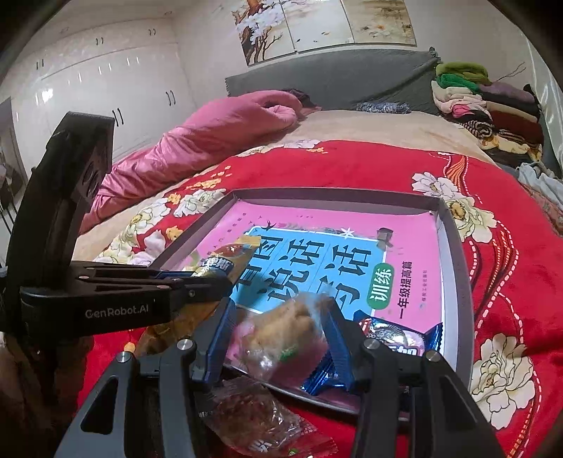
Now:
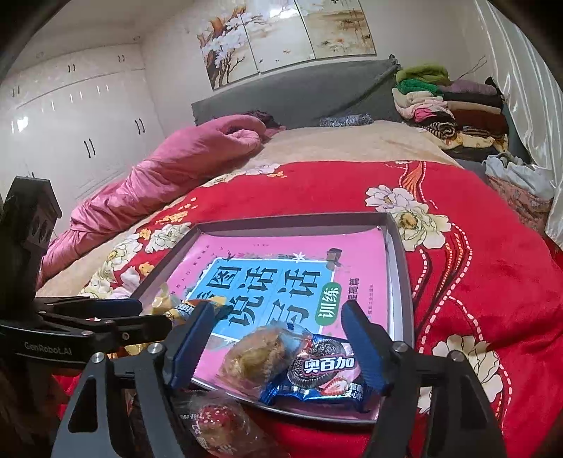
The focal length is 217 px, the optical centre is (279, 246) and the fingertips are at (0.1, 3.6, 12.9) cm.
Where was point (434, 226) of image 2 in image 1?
[481, 220]
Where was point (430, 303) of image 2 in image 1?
[483, 297]
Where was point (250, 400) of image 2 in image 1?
[282, 388]
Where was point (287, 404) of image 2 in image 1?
[334, 396]
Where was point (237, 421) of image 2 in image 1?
[267, 412]
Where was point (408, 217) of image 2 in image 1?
[456, 207]
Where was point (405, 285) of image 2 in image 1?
[463, 274]
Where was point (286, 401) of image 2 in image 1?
[333, 393]
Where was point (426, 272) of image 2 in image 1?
[476, 264]
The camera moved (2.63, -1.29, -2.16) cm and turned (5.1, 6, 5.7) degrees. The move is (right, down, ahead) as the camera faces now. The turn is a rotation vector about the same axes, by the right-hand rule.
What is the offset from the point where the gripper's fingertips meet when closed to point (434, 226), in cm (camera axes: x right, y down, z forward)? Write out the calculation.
In image 1: (481, 220)
Lens distortion: too large to triangulate
Estimated depth: about 23.1 cm
Right of the camera: about 20.6 cm
Down from the camera: about -2.6 cm
From the fingertips = (right, down, depth) - fingertips = (20.6, -2.6, 23.1) - (0.1, 3.6, 12.9) = (20.5, -6.2, 10.2) cm
Between the fingers? no
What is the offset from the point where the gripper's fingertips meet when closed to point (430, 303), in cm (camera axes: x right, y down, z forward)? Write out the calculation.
In image 1: (483, 297)
Lens distortion: too large to triangulate
Estimated depth: about 14.5 cm
Right of the camera: about 12.8 cm
Down from the camera: about 4.8 cm
From the fingertips = (right, down, depth) - fingertips = (12.8, 4.8, 14.5) - (0.1, 3.6, 12.9) = (12.7, 1.2, 1.6) cm
Between the fingers? no
